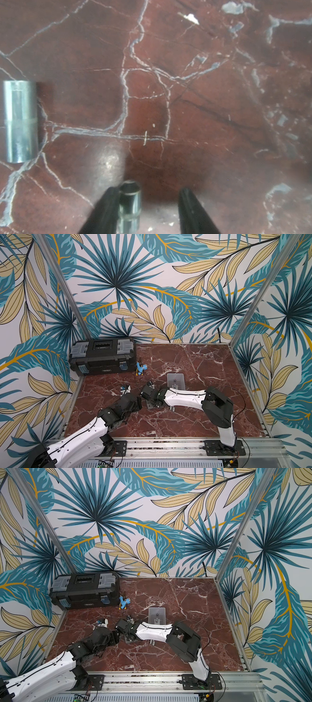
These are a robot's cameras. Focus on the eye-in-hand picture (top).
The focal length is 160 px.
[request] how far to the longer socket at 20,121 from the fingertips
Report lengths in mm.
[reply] 89
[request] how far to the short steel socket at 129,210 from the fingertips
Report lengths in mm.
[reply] 21
